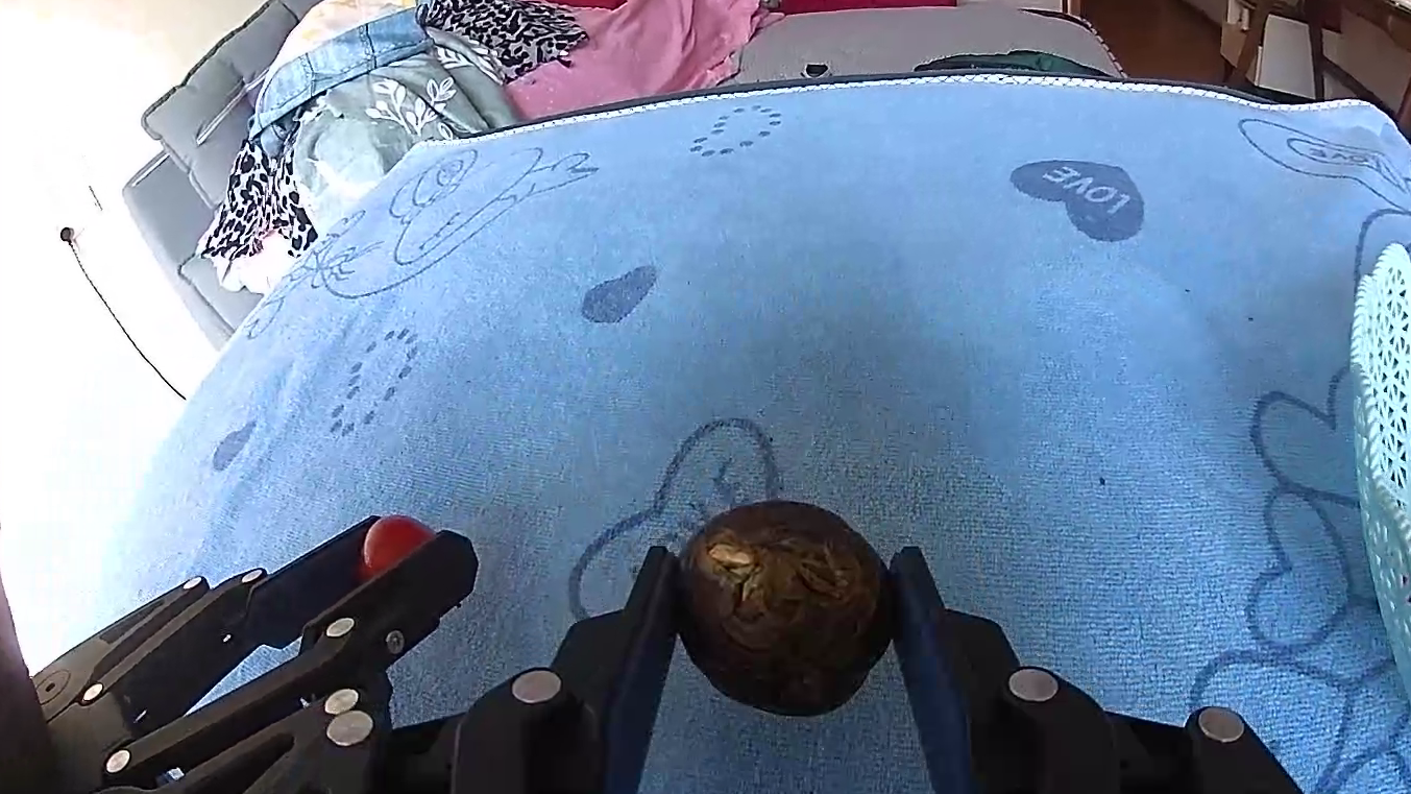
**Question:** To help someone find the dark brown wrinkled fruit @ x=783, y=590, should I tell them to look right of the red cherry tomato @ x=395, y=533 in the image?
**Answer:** yes

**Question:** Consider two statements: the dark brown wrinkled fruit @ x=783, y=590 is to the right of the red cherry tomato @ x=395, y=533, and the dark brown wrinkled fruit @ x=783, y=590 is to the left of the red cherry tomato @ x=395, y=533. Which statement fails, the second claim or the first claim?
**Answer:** the second claim

